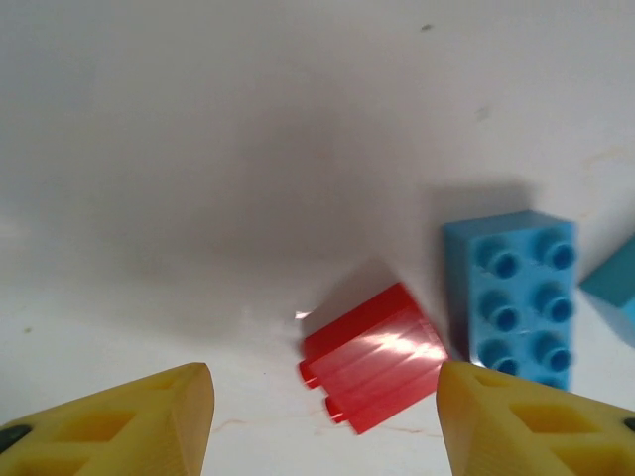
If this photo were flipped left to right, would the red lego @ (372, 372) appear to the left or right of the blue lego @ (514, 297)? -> Right.
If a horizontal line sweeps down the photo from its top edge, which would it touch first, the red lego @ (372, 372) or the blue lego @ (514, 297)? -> The blue lego.
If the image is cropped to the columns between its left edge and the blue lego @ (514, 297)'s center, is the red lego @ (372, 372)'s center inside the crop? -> Yes.
